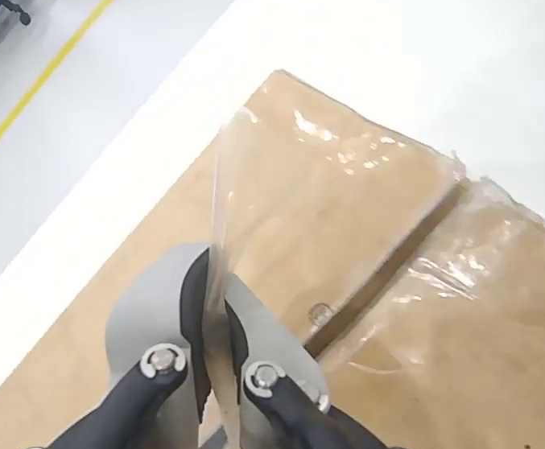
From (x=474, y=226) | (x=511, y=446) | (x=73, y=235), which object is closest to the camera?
(x=511, y=446)

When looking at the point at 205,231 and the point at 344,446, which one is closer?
the point at 344,446

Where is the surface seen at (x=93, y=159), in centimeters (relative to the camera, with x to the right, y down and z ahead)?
(-71.3, -26.5, 150.4)

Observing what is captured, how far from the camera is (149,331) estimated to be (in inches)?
3.63

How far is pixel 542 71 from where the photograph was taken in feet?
1.135

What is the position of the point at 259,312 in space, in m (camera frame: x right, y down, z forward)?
(-0.003, 0.024, 0.106)

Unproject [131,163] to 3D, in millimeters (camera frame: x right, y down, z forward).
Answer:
(-179, -79, 486)

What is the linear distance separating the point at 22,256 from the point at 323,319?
0.516m

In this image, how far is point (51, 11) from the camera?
2.172 metres

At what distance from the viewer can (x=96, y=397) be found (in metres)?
0.177

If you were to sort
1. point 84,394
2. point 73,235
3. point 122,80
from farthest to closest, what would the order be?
point 122,80 → point 73,235 → point 84,394

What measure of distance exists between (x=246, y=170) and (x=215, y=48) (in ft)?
1.210

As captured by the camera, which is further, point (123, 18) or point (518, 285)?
point (123, 18)

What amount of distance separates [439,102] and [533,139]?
81mm

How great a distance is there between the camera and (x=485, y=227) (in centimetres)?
14.9

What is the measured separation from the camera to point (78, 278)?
44.8cm

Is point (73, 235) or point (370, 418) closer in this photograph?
point (370, 418)

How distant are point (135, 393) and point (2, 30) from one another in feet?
10.217

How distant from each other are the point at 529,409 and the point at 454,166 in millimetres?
91

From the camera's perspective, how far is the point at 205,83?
19.29 inches

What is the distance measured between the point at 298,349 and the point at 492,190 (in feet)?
0.341

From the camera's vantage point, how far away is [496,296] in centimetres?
13.9

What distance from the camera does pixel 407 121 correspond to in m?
0.373
